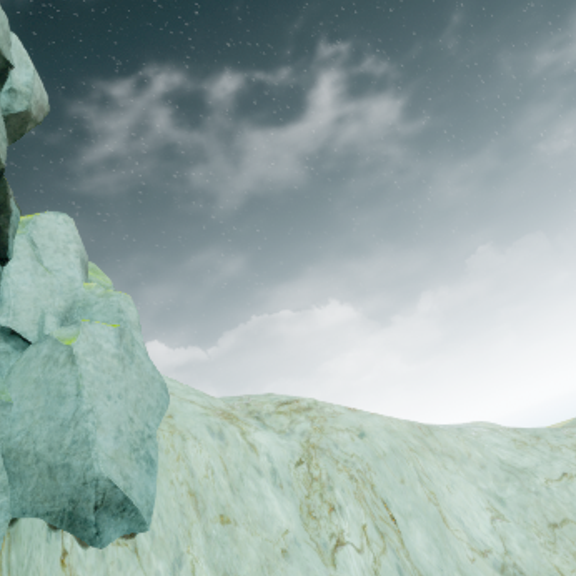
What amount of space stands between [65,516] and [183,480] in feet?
11.0

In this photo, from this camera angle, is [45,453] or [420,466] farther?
[420,466]

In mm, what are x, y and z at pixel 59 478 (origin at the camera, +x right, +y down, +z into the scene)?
(-6439, 5286, 15085)

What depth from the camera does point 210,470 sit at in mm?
16530

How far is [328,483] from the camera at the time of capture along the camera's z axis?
655 inches

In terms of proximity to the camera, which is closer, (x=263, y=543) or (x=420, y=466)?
(x=263, y=543)

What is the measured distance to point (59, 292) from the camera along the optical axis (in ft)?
60.5

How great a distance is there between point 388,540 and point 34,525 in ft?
32.7

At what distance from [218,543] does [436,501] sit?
6666 millimetres

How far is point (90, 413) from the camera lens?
50.0ft

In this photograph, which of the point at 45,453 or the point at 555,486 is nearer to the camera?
the point at 45,453

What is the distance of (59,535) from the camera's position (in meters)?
15.0

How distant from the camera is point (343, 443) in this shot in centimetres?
1788

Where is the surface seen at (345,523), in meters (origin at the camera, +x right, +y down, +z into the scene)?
(1.61, 6.71, 15.83)

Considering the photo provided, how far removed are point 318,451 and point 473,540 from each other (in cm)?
507

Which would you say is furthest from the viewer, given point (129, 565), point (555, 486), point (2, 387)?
point (555, 486)

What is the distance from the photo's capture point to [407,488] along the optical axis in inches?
668

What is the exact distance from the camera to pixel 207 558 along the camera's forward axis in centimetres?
1497

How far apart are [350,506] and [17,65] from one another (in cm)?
1877

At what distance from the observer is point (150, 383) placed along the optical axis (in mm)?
18033

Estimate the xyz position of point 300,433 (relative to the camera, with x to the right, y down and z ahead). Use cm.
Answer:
(37, 487, 1841)

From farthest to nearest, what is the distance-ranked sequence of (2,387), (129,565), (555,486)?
1. (555,486)
2. (2,387)
3. (129,565)

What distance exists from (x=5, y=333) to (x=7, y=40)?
10459 mm
